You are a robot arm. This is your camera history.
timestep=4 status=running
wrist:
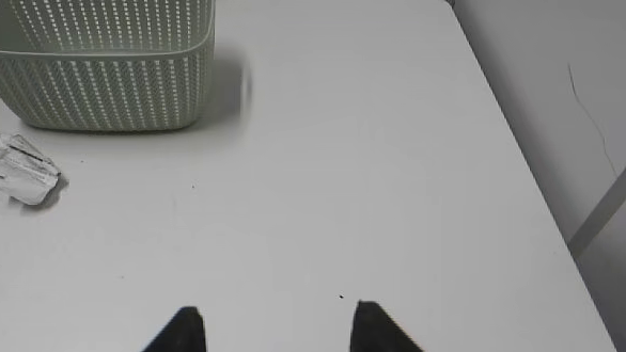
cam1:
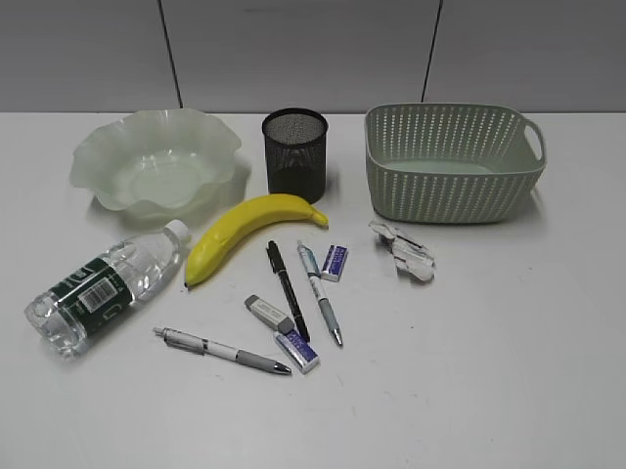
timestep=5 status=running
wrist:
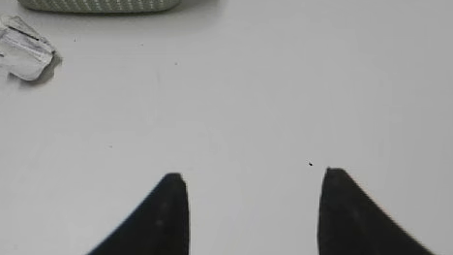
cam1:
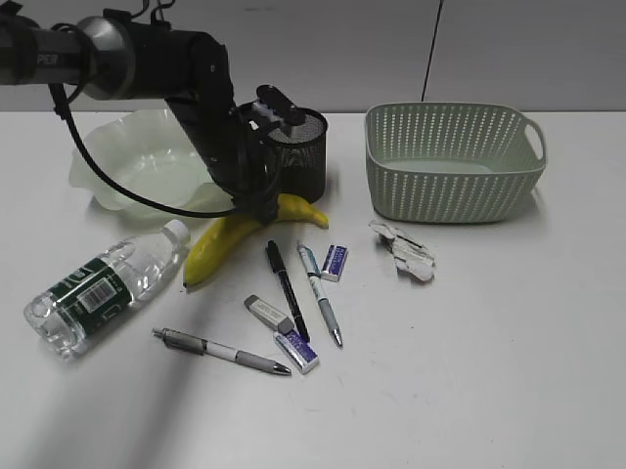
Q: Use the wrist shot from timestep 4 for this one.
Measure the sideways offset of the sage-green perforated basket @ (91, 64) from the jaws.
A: Best guess: 0.145 meters left.
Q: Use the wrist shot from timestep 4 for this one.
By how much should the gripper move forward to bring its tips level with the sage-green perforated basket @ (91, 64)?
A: Approx. 0.345 meters.
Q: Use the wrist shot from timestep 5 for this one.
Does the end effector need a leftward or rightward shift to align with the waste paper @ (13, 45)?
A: Left, no doubt.
